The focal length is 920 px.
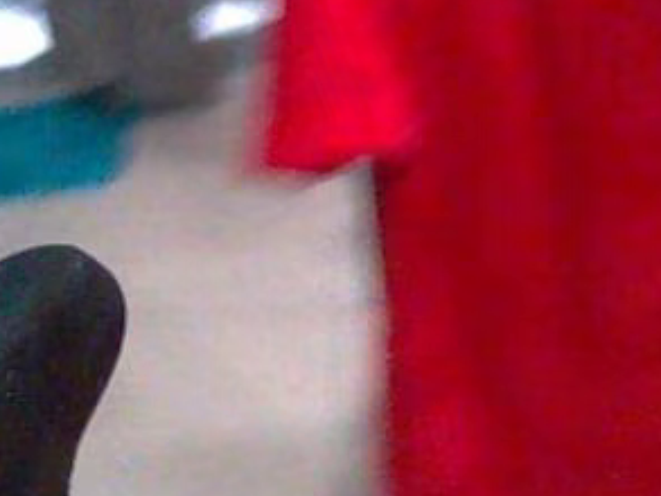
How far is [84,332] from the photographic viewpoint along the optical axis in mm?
89

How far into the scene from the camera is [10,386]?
0.073m

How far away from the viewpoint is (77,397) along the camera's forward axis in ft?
0.288

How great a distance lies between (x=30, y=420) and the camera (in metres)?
0.076

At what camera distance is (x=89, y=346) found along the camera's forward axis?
9.1 cm
